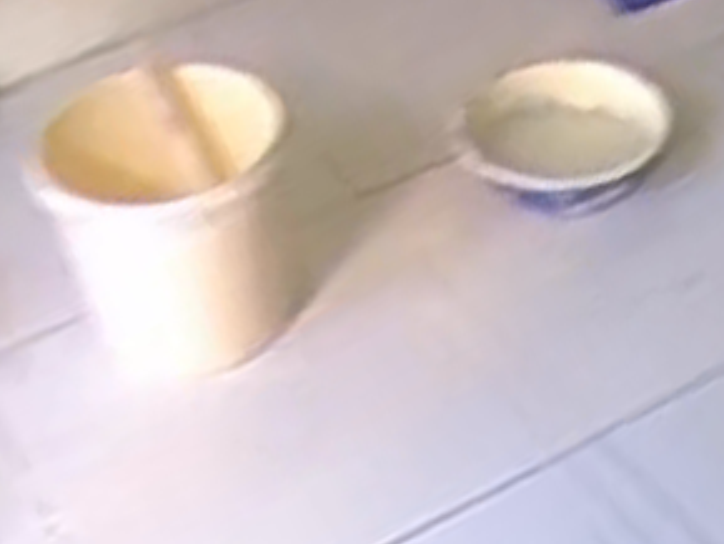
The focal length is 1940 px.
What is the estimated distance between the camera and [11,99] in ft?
6.461

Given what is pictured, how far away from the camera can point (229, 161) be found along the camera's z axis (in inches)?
68.74

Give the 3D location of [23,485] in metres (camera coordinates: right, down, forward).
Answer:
(-0.259, 0.163, 1.550)

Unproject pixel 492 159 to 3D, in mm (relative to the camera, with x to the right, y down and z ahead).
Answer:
(116, -100, 1727)

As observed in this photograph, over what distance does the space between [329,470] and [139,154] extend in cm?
36.4

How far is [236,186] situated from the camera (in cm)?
151.6

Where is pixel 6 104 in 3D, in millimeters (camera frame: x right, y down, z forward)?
(-352, -168, 1970)

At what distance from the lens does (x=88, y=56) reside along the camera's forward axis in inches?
79.84

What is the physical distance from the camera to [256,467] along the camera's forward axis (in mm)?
1535

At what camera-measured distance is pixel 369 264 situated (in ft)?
5.516

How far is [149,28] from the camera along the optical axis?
2054 mm

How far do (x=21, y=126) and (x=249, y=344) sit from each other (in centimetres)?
45.8

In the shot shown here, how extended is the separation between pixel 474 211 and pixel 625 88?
19.9 centimetres

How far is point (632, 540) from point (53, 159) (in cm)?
59.3

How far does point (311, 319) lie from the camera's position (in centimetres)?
163.2

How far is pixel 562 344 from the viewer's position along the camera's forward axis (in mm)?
1602

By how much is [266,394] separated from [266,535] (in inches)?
5.69

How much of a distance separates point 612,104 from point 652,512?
0.461 meters
